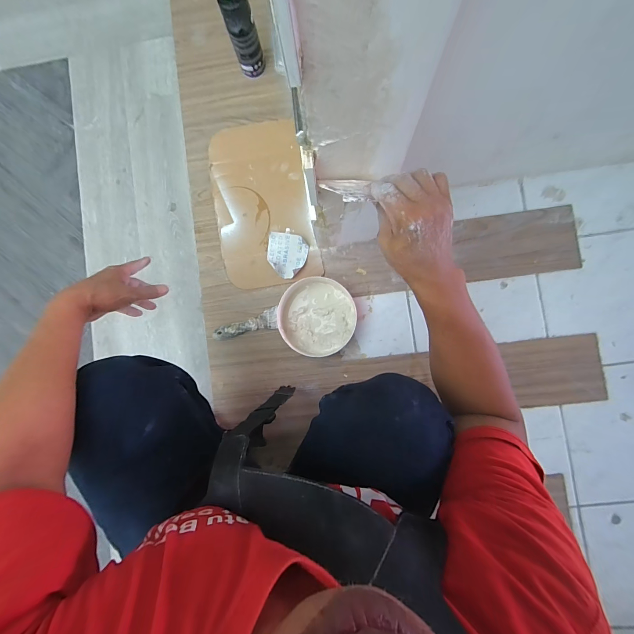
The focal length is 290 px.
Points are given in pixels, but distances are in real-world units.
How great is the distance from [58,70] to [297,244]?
0.812 meters

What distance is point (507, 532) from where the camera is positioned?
9.24 inches

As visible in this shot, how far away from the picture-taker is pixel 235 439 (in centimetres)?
34.3

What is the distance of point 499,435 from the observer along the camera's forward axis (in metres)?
0.331

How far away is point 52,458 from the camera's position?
1.030ft

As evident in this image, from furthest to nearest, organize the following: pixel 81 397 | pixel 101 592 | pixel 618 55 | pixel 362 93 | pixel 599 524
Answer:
pixel 599 524 > pixel 618 55 > pixel 81 397 > pixel 362 93 > pixel 101 592

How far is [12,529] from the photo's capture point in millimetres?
219

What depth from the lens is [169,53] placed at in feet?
2.515

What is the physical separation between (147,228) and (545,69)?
3.000 feet

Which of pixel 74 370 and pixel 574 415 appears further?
pixel 574 415

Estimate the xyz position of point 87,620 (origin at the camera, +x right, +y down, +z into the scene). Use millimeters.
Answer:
(-136, 179, 173)

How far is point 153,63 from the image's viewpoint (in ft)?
2.524

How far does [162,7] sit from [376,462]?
1.165m

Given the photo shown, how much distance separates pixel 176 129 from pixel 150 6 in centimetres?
33.4

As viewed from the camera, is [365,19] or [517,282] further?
[517,282]

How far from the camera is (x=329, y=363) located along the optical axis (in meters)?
0.713

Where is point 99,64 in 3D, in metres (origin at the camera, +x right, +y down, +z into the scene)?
(-0.582, -0.677, 0.784)

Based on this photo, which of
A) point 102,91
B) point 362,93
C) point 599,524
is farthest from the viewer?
point 102,91

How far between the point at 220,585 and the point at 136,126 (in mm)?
981

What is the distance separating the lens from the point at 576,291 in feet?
2.176

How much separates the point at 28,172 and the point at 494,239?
120.3 centimetres

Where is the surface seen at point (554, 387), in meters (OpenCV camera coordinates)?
(0.545, 0.160, 0.671)

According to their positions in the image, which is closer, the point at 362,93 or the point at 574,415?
the point at 362,93
